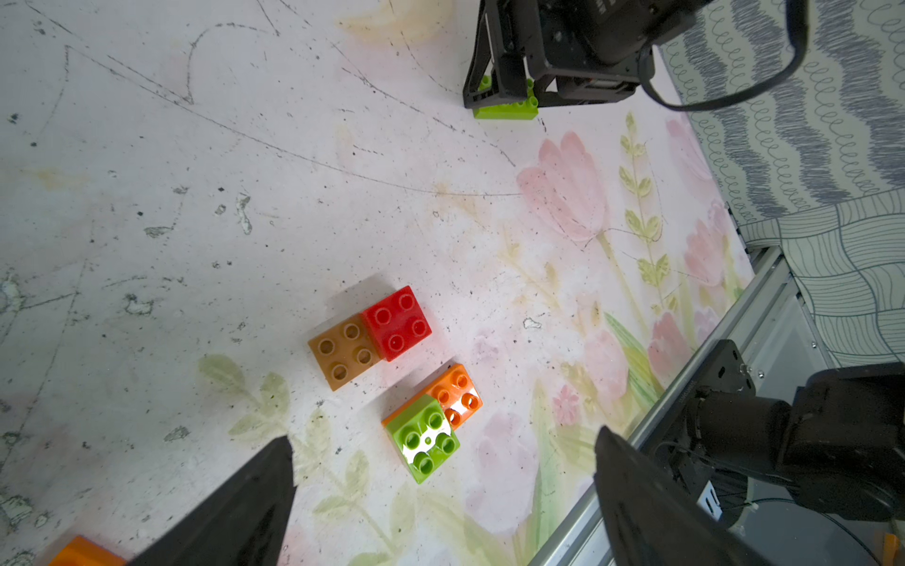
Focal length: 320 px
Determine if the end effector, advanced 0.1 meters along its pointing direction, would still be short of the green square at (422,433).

no

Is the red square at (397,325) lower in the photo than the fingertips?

no

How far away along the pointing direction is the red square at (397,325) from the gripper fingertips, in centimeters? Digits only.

9.4

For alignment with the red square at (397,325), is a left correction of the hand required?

yes

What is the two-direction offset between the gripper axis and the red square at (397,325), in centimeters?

2.9 left; 2.2 down

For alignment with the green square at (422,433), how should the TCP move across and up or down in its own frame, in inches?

0.5 left; 2.8 down

